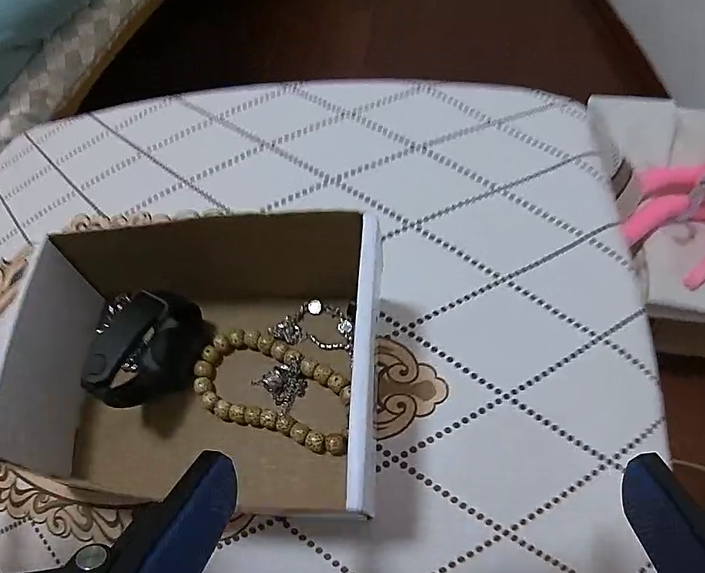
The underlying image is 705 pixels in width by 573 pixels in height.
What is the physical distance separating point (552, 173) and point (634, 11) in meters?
1.140

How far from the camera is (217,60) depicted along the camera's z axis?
3.782 feet

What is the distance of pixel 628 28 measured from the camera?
39.72 inches

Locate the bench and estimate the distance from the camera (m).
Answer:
(509, 337), 0.229 m

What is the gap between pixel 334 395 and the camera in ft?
0.728

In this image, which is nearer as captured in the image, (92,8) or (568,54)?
(92,8)

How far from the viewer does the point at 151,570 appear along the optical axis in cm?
6.6

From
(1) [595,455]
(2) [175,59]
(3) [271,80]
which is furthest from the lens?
(2) [175,59]

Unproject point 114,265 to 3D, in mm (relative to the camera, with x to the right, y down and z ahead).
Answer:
(-127, -13, 230)

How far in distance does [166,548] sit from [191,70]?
4.295ft

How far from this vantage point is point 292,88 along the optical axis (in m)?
0.350

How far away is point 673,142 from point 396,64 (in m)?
0.685

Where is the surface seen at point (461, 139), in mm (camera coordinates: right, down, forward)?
(71, -101, 305)

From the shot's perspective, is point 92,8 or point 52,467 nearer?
point 52,467

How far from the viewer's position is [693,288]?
48.0 cm

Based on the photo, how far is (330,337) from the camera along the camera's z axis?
238 mm

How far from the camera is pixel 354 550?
7.35 inches

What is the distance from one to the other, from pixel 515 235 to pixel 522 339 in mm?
66
